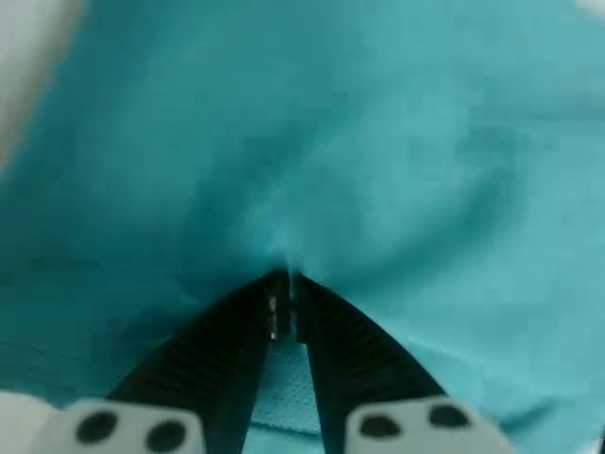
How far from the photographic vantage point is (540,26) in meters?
0.12

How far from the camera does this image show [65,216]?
12.8cm

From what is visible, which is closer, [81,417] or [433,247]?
[81,417]

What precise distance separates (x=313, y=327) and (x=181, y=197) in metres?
0.06

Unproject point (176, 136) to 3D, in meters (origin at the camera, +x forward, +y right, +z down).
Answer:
(0.126, -0.040, -0.027)

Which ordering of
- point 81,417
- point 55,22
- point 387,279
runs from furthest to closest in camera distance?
1. point 387,279
2. point 55,22
3. point 81,417

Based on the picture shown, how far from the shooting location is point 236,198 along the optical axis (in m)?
0.13

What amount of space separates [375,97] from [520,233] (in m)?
0.07

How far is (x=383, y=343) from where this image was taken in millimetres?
101

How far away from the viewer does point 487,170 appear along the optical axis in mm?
141

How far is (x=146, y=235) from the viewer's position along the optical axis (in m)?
0.13

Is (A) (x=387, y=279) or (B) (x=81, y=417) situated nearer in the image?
(B) (x=81, y=417)

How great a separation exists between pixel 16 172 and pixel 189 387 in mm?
88

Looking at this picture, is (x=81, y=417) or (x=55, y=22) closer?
(x=81, y=417)

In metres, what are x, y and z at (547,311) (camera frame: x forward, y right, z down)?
(0.155, 0.086, 0.031)

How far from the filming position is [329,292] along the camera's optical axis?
0.408 ft

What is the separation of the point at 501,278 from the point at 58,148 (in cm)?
14.9

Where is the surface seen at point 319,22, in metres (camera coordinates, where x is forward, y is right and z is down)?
(0.117, 0.002, -0.056)

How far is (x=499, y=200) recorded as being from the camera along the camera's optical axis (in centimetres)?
14.4

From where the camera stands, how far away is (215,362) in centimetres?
9.4

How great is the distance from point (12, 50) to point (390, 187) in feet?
0.38

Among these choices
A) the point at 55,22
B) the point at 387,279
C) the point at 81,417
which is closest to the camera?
the point at 81,417
